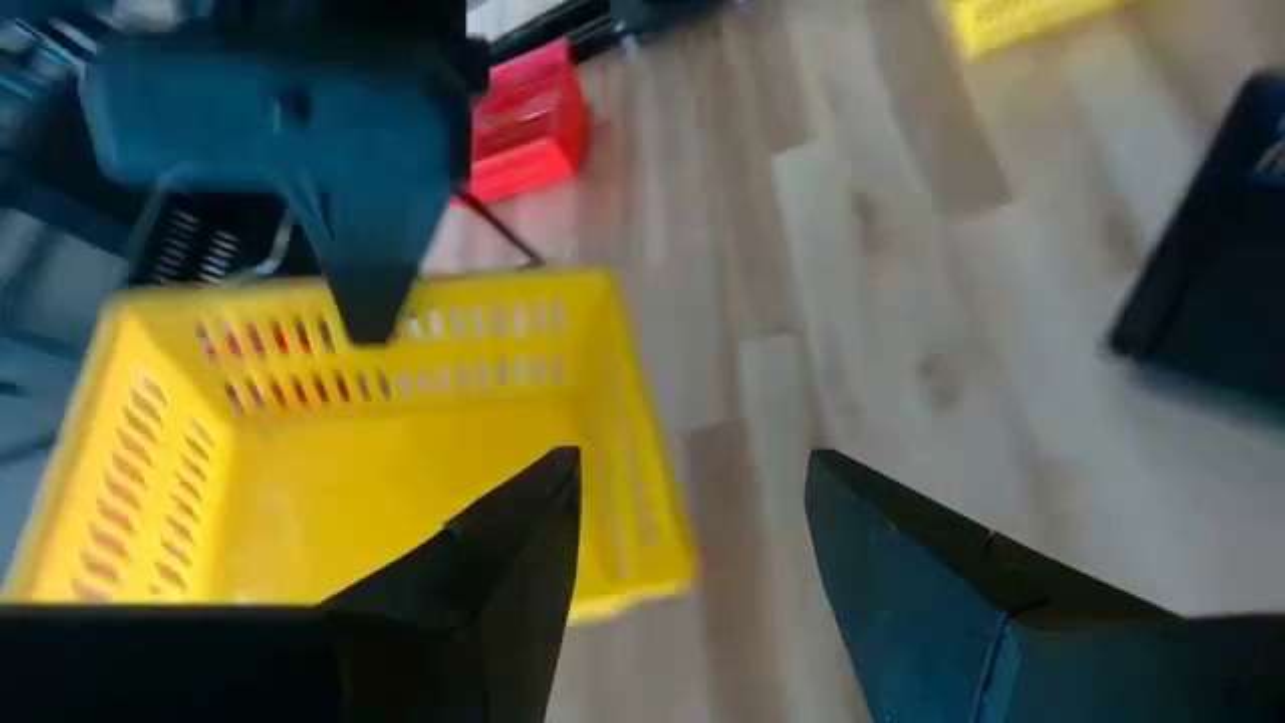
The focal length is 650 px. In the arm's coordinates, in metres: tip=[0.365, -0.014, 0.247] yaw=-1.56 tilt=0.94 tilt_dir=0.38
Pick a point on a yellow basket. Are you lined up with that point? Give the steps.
Yellow basket: pixel (274, 452)
Going straight down, the gripper lands at: (911, 637)
Error right in the picture ≈ -0.203 m
Error up in the picture ≈ 0.058 m
Picture right, in the arm's axes = (cos(yaw), sin(yaw)) = (cos(-1.56), sin(-1.56)) = (0.011, -1.000)
Picture up, in the arm's axes = (-sin(yaw), cos(yaw)) = (1.000, 0.011)
Move = error right · picture right + error up · picture up = -0.203 · (0.011, -1.000) + 0.058 · (1.000, 0.011) = (0.056, 0.204) m
New position = tip + move = (0.365, -0.014) + (0.056, 0.204) = (0.421, 0.190) m
Distance to move = √(0.056² + 0.204²) = 0.212 m
Lined up (within 0.02 m)? 0.212 ≥ 0.02, so no
